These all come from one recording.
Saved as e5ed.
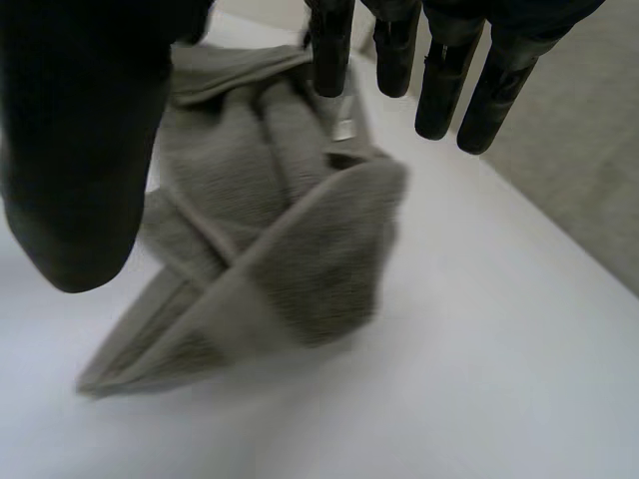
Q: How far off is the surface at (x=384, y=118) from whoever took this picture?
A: The surface at (x=384, y=118) sits about 68.8 cm away.
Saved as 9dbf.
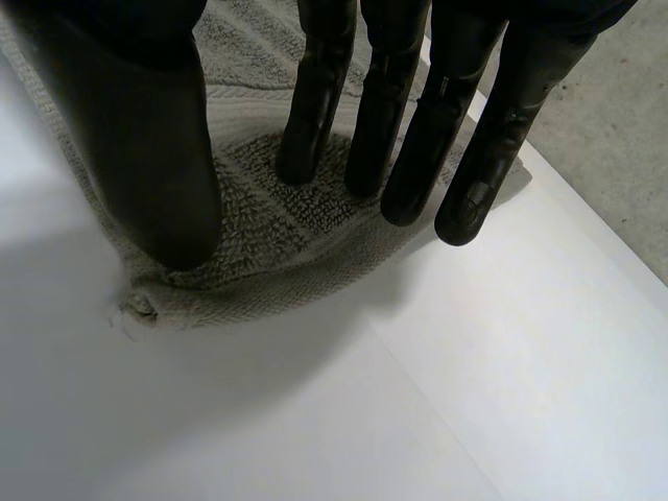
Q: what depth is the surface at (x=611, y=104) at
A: Around 52.2 cm.
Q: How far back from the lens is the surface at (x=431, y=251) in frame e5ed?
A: Roughly 46.1 cm.
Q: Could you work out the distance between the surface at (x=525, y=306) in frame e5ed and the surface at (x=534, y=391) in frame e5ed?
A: Just about 11.6 cm.
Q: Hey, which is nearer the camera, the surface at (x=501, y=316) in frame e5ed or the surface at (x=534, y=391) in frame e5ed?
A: It's the surface at (x=534, y=391) in frame e5ed.
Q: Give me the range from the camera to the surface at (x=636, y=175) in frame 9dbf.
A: 52.6 cm.
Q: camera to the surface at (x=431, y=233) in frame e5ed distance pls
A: I'd estimate 48.8 cm.
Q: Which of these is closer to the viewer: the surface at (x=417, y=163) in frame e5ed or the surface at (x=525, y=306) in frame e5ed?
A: Closer: the surface at (x=525, y=306) in frame e5ed
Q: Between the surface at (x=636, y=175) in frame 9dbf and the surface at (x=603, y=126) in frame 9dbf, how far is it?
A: It's about 7.6 cm.
